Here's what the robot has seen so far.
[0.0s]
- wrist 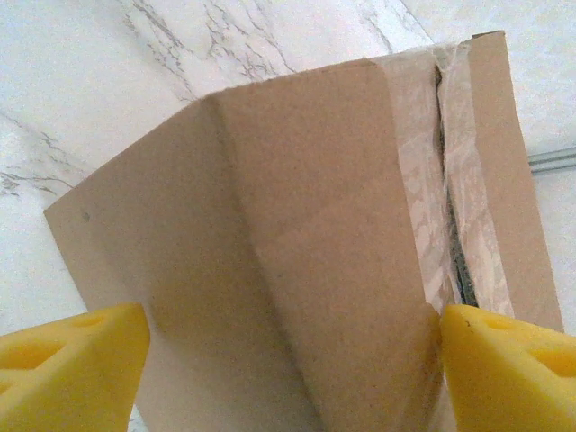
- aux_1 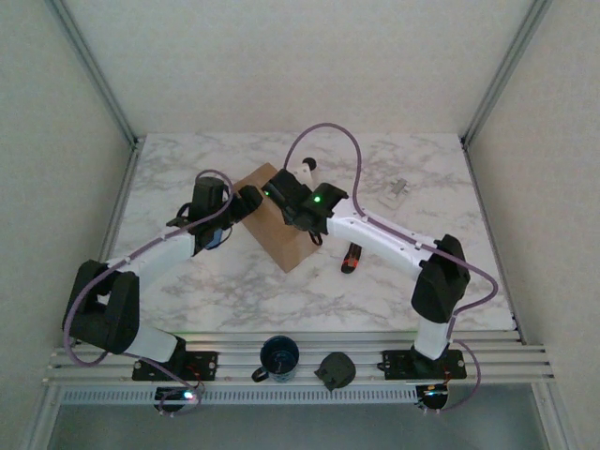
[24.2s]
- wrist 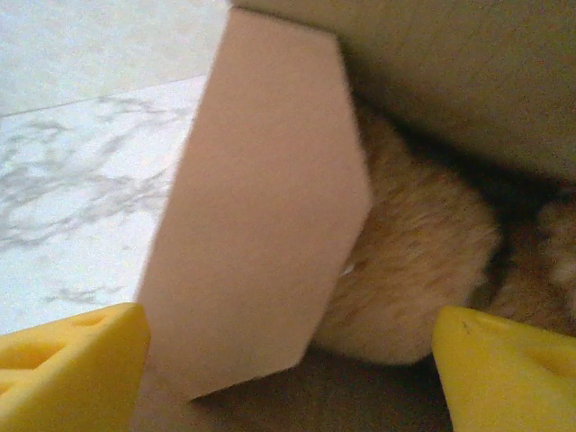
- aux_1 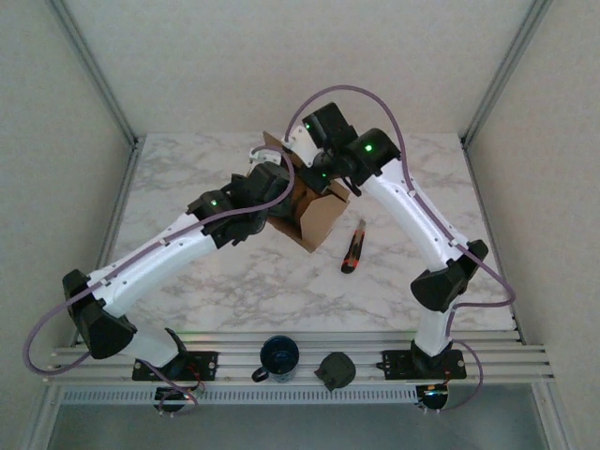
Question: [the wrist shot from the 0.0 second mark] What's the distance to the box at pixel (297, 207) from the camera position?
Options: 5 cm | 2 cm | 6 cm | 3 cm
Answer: 6 cm

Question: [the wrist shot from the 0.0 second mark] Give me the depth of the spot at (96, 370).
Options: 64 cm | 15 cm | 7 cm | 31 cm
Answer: 7 cm

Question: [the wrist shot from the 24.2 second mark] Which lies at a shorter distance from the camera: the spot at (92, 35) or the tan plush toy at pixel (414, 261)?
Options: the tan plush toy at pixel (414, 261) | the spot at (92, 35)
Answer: the tan plush toy at pixel (414, 261)

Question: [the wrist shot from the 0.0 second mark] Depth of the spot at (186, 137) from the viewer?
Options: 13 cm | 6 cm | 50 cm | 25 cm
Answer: 6 cm

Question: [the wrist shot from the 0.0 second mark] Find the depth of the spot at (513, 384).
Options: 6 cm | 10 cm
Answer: 6 cm

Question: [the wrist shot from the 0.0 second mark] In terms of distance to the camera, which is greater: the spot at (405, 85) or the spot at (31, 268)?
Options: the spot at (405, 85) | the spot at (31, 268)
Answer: the spot at (31, 268)

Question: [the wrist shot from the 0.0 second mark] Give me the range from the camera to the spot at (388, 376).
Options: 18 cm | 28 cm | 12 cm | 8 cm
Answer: 8 cm

